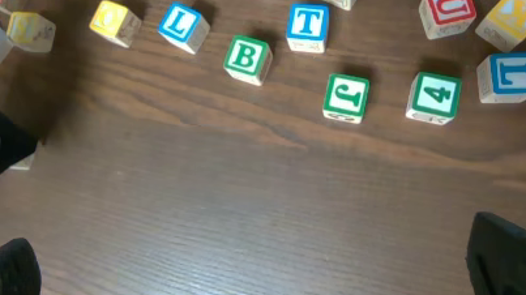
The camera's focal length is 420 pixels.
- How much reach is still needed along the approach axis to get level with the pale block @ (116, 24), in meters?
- That'd be 0.301 m.
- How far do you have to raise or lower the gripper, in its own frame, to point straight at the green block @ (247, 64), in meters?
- You'd move 0.040 m down.
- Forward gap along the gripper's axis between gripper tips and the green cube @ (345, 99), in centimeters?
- About 22.1 cm.
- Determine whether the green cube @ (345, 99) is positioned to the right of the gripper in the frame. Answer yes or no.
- Yes
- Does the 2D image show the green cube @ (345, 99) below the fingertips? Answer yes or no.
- No.
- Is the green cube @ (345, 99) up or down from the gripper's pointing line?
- It's down.
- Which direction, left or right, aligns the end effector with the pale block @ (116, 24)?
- Left, no doubt.
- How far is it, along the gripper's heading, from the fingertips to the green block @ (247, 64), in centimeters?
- The green block @ (247, 64) is 25.3 cm ahead.
